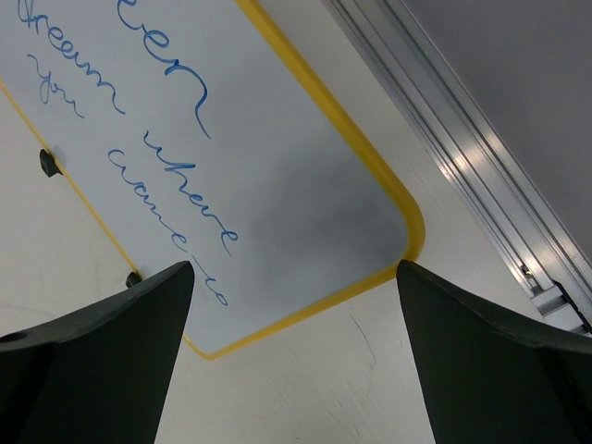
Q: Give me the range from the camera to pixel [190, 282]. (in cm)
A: Pixel [190, 282] sits 15 cm from the camera.
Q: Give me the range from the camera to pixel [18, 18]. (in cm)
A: Pixel [18, 18] sits 27 cm from the camera.
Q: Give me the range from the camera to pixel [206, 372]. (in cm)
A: Pixel [206, 372] sits 37 cm from the camera.
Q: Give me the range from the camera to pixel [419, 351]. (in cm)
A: Pixel [419, 351] sits 12 cm from the camera.
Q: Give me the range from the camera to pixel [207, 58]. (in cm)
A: Pixel [207, 58] sits 17 cm from the camera.
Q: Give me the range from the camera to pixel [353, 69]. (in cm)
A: Pixel [353, 69] sits 32 cm from the camera.
